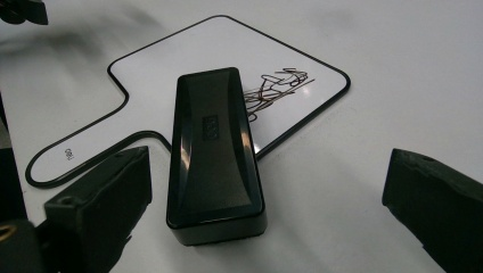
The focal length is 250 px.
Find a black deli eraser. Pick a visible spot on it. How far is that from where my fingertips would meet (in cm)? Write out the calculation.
Where the fingertips would meet: pixel (260, 150), depth ≈ 11.2 cm
Black deli eraser: pixel (215, 213), depth ≈ 12.0 cm
Ahead = object depth − fingertip depth = 12.0 − 11.2 = 0.8 cm
Right of the fingertips ≈ -2.1 cm
Down from the fingertips ≈ 3.1 cm
Distance = √(ahead² + right² + down²) = √(0.8² + (-2.1)² + 3.1²) = 3.8 cm
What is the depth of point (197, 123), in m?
0.160
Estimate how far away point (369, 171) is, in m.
0.162
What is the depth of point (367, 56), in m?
0.241
